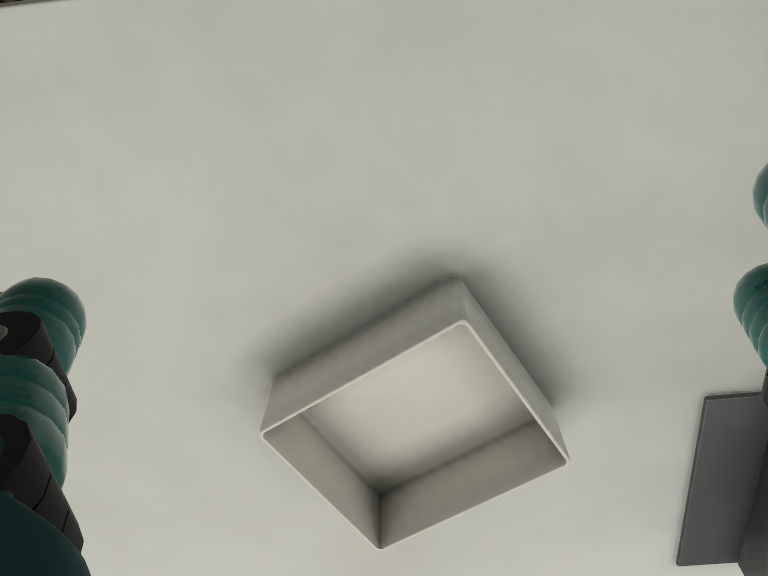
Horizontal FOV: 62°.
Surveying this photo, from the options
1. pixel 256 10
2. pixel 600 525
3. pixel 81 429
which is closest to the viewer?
pixel 256 10

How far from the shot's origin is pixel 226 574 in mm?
610

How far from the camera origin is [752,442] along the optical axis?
20.40 inches

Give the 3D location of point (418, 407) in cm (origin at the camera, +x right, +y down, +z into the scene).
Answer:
(2.7, 9.4, 50.5)

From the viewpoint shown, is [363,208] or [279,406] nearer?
[363,208]

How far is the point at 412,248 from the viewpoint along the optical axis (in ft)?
1.44

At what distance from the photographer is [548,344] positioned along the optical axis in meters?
0.48

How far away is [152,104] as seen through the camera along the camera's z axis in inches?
15.46

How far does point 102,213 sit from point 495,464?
1.116 ft

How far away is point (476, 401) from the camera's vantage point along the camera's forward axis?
0.50 m

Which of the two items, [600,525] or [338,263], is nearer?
[338,263]

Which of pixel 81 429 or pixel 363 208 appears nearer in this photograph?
pixel 363 208

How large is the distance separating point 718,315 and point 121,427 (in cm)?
47.0

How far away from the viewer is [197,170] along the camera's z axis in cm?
41.3

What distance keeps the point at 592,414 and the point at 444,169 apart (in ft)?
0.79

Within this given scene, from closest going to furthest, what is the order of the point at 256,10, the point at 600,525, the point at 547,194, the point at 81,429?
the point at 256,10
the point at 547,194
the point at 81,429
the point at 600,525

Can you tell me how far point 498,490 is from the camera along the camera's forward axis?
1.560 feet

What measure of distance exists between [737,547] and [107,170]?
612 mm

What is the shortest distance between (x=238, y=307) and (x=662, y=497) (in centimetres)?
39.8

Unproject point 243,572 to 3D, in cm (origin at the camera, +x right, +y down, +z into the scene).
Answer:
(-13.4, 27.1, 60.9)

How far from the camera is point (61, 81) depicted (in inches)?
15.21

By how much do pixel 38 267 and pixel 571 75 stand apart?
0.38m

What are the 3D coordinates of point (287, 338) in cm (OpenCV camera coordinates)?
(-7.2, 3.8, 47.7)
